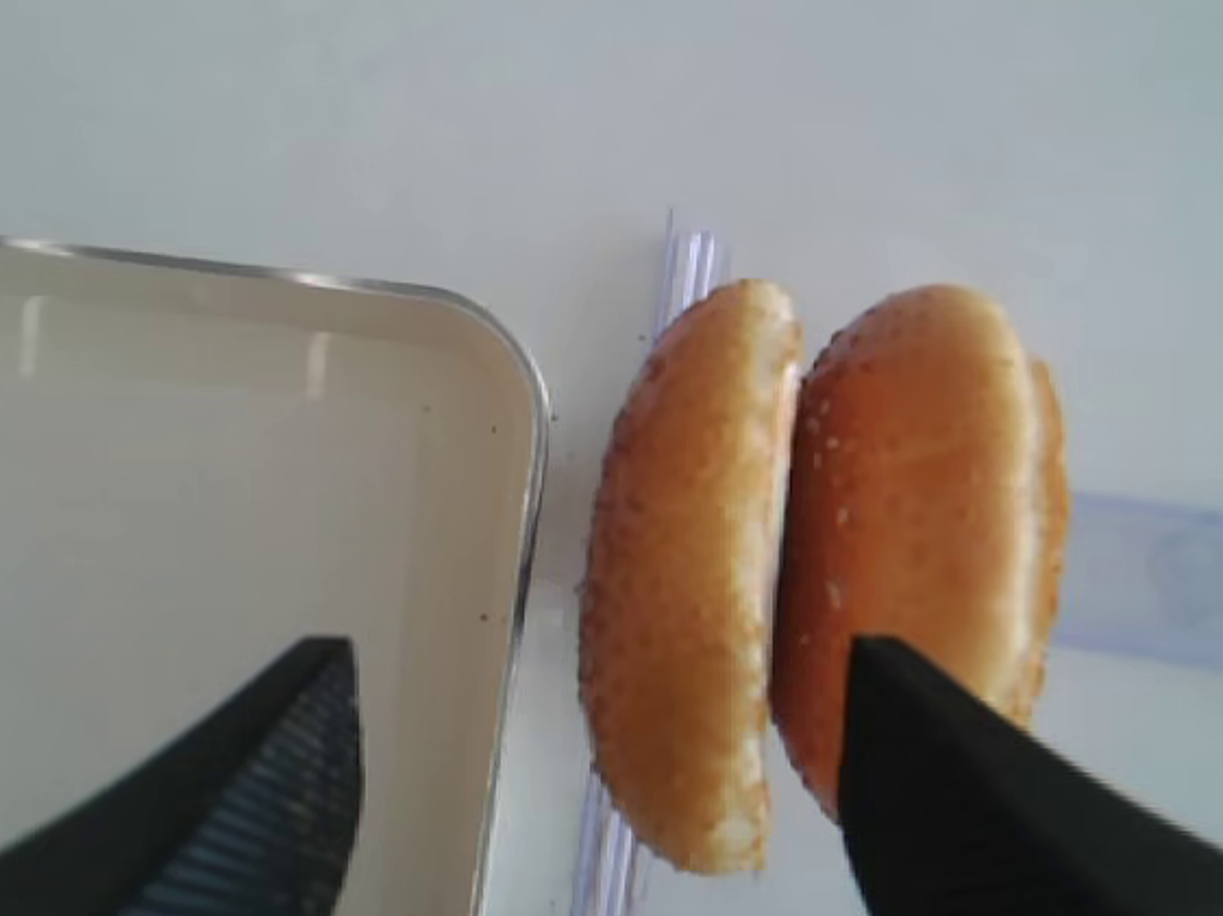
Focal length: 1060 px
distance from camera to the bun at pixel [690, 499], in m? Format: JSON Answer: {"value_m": 0.133}
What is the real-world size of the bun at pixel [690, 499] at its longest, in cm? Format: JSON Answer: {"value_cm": 7.8}
